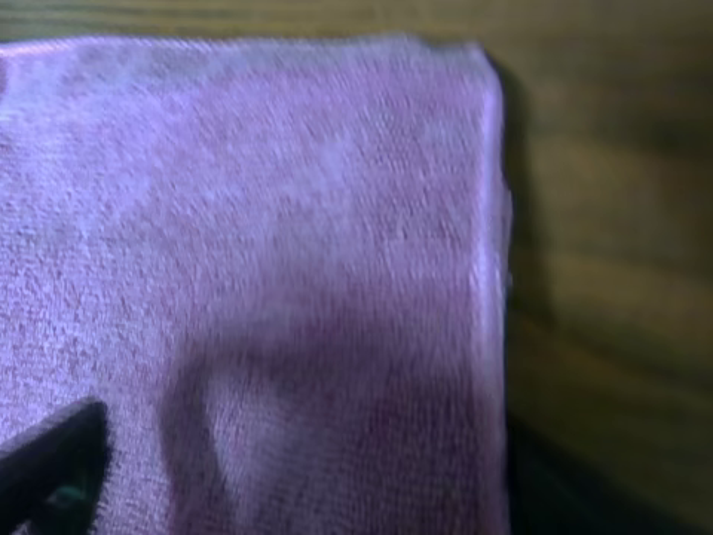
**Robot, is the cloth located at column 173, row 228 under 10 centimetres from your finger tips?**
yes

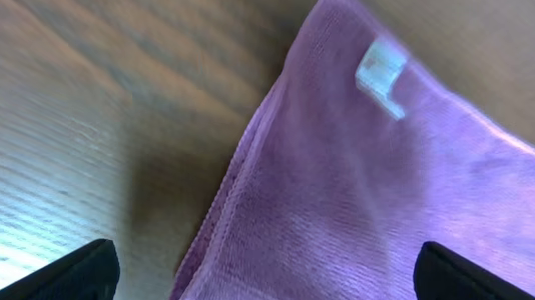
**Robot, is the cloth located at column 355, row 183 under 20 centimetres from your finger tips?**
yes

